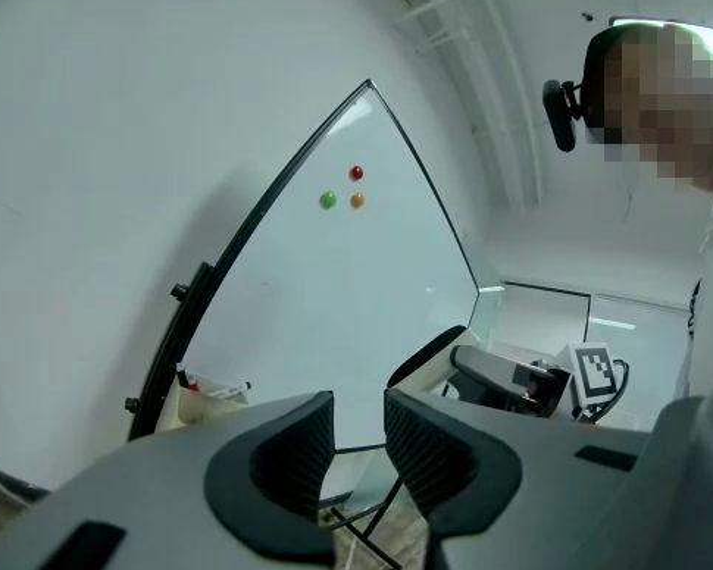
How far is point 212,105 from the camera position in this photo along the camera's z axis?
0.498m

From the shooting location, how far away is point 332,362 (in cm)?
49.4

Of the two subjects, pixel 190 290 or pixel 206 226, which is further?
pixel 206 226

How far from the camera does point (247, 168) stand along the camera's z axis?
627 mm

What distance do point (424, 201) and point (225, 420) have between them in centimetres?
73.6

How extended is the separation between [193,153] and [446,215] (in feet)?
2.845

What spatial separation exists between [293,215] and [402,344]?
1.678 ft

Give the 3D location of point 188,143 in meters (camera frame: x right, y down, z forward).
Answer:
(-0.480, -0.410, 0.484)

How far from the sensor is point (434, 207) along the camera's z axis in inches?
28.39

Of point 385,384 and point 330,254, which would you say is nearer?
point 330,254

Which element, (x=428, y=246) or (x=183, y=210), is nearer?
(x=183, y=210)

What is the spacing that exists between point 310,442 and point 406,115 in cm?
162.2

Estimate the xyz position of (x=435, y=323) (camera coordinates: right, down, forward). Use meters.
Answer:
(0.315, 0.154, 0.843)

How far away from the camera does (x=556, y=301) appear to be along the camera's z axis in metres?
1.920

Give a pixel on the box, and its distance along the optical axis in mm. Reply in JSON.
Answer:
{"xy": [210, 397], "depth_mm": 270}

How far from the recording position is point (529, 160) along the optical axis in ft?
5.985

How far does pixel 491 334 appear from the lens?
2026 mm

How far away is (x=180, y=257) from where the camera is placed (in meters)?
0.528
